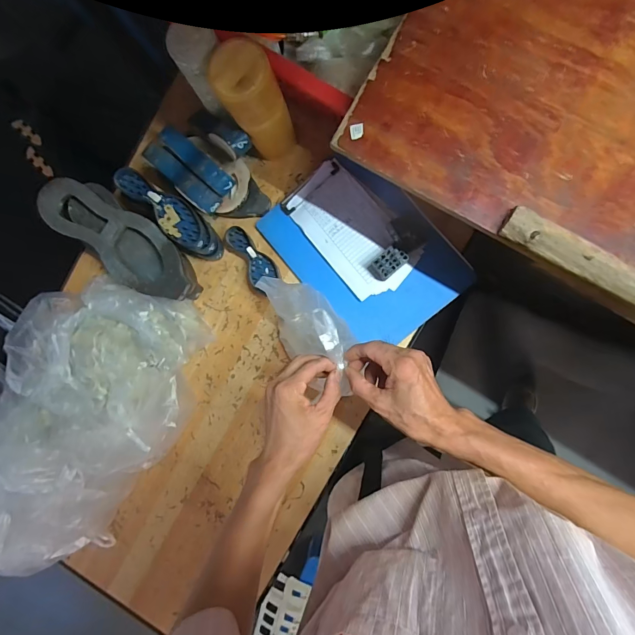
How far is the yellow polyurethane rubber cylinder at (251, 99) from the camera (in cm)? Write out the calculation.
Endpoints: (224, 41), (282, 158)
Real span ≈ 18.5 cm
Span in the image = √((282 - 224)² + (158 - 41)²) = 131 px
Focal length ≈ 370 px
Depth = focal length × real span / span in the image = 370 × 18.5 / 131 = 52.3 cm
